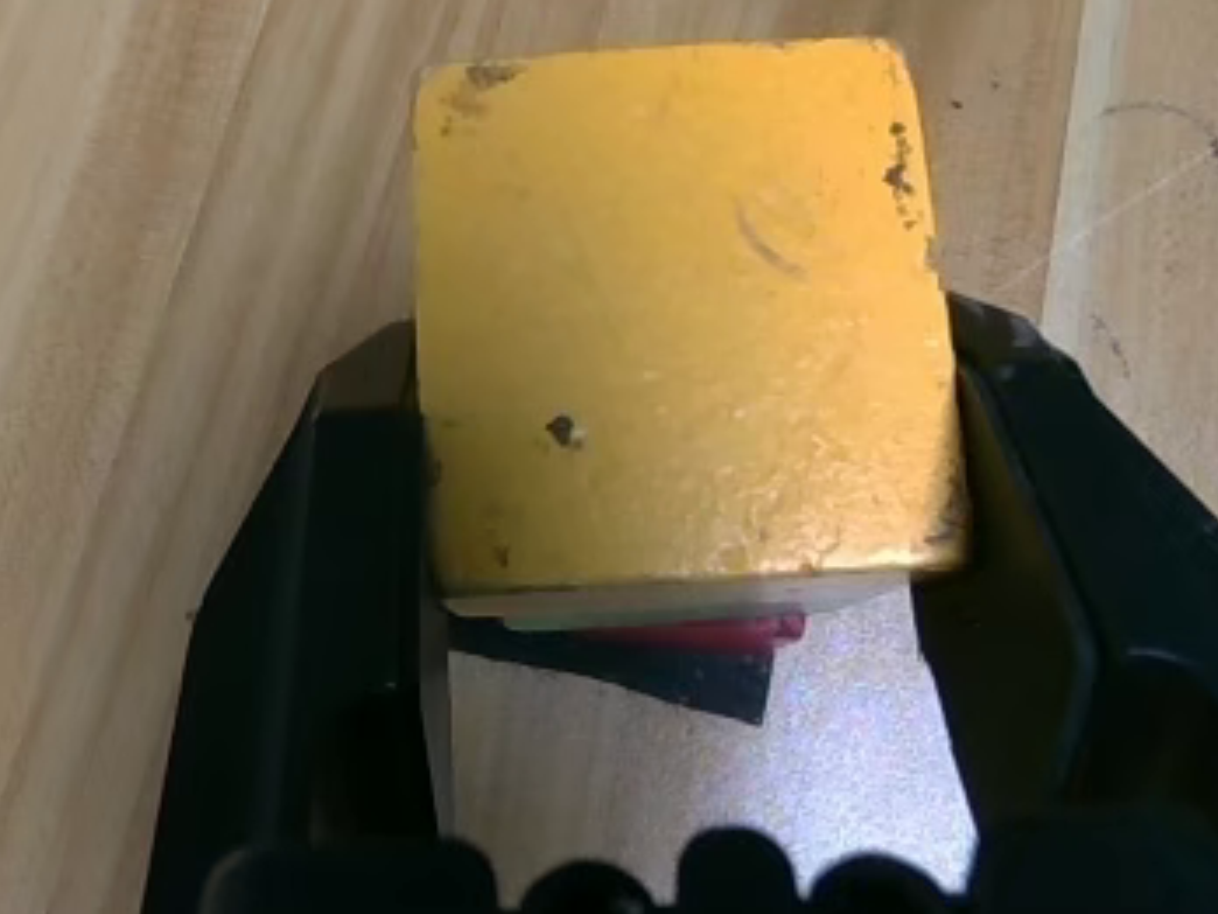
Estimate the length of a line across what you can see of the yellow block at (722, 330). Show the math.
Real size ~ 4.0 cm
Opposite edges: (419, 352), (946, 314)
Apparent size = sqrt((946 - 419)**2 + (352 - 314)**2) = 528 px
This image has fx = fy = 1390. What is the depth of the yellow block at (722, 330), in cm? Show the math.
Distance = focal length * real size / apparent size = 1390 * 4.0 / 528 = 10.5 cm
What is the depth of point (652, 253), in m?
0.107
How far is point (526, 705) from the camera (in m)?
0.207
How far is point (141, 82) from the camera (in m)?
0.240
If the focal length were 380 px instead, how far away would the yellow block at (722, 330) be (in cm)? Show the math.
Distance = focal length * real size / apparent size = 380 * 4.0 / 528 = 2.9 cm
